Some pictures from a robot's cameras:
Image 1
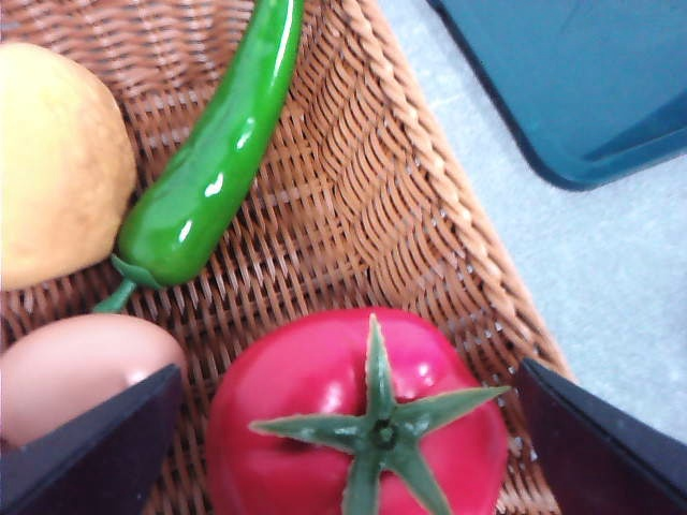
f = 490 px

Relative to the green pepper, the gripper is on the right.
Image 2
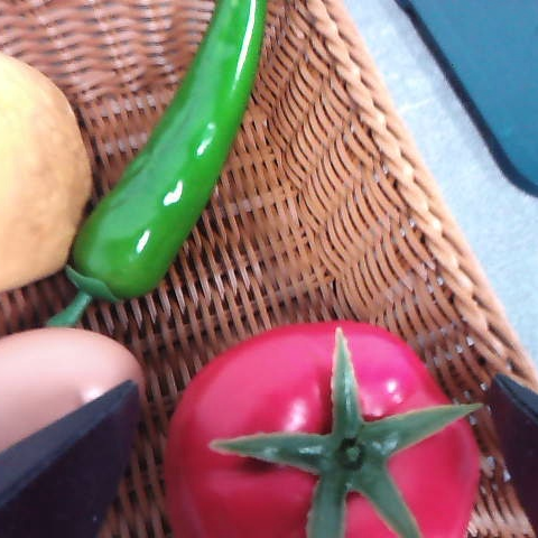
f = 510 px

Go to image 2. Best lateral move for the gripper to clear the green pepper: right.
